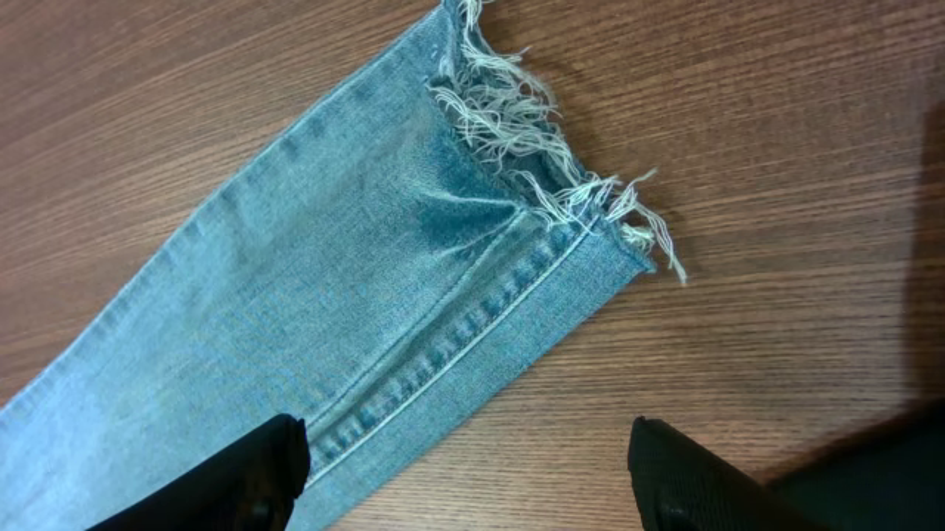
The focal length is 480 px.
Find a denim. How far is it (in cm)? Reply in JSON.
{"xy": [402, 252], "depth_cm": 19.7}
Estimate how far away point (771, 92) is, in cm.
14.9
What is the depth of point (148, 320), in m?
0.258
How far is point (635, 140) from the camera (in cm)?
16.5
